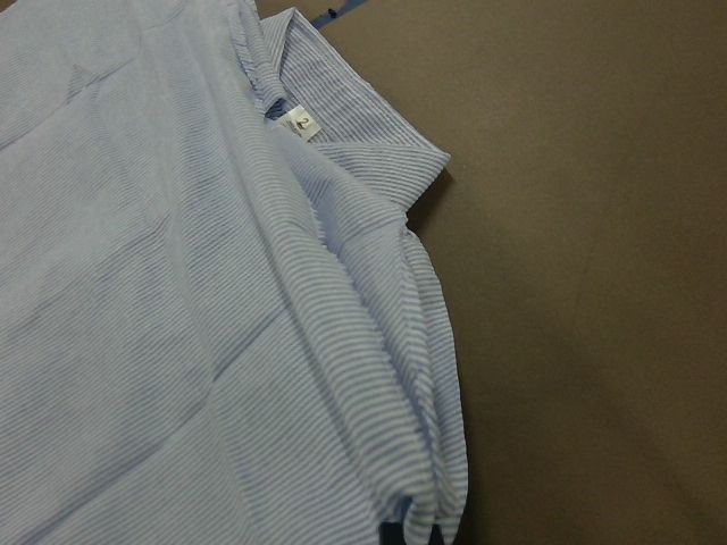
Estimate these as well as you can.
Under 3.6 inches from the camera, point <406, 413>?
Nope.
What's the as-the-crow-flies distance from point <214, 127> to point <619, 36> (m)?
0.219
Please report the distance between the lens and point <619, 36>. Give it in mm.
268
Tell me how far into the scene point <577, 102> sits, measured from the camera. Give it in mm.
260
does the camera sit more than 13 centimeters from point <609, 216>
Yep.
